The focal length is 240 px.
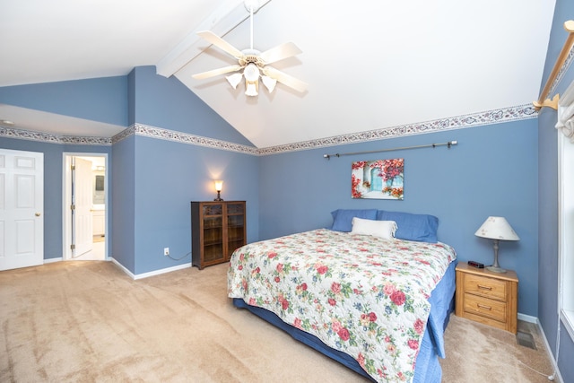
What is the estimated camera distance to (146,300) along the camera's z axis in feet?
9.14

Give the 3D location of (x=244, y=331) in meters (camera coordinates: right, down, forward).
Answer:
(-0.39, 1.27, 2.17)

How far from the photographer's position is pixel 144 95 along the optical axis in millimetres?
3543

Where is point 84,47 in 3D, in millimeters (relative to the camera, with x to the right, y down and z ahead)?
(-2101, -1491, 2480)

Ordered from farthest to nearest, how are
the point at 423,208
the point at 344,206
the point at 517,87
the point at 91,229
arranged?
the point at 91,229, the point at 344,206, the point at 423,208, the point at 517,87

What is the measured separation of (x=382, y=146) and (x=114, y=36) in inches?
137

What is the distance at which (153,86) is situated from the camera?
3641mm

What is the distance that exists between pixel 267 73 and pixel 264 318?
2323mm

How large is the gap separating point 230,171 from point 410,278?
12.4 ft

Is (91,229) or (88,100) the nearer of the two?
(88,100)

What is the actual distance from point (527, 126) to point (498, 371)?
7.80 feet

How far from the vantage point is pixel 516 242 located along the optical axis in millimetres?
2537

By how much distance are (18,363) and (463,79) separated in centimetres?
461

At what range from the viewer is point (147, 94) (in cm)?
357

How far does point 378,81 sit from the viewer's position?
2859 millimetres

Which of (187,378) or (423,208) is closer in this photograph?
(187,378)

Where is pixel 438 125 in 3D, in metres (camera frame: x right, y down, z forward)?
(1.94, -0.85, 3.06)

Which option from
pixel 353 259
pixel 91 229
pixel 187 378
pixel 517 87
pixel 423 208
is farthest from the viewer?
pixel 91 229

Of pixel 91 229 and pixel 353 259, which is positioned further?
pixel 91 229

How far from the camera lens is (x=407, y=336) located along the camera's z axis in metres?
1.38

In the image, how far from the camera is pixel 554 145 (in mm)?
1808

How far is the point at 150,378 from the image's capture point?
1613 mm

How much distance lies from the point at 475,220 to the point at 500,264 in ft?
1.67
